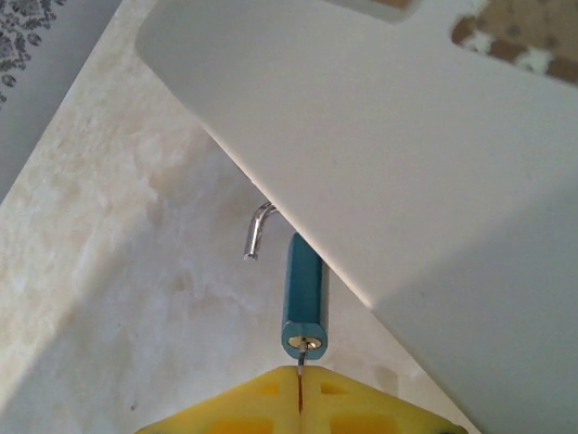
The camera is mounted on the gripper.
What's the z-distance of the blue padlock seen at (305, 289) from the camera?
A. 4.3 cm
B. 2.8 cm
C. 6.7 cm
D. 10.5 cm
D
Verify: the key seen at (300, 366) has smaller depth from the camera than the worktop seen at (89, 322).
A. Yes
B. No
A
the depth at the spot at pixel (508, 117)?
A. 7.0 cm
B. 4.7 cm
A
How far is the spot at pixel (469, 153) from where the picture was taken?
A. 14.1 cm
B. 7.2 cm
B
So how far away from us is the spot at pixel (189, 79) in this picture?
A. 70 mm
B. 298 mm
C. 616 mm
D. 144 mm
D
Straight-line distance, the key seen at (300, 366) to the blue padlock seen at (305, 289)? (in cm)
2.1 cm
